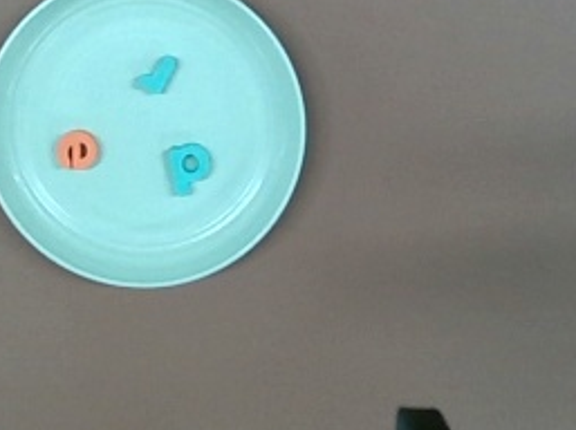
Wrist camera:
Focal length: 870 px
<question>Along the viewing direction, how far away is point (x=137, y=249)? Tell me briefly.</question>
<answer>Somewhere near 55.8 cm.</answer>
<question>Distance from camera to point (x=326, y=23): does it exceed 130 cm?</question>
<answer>no</answer>
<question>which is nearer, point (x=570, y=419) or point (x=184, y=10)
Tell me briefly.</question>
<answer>Point (x=184, y=10) is nearer the lens.</answer>
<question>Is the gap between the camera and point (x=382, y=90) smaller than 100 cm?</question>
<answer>yes</answer>
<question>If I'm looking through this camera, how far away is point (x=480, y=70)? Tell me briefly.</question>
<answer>It's about 55.9 cm away.</answer>
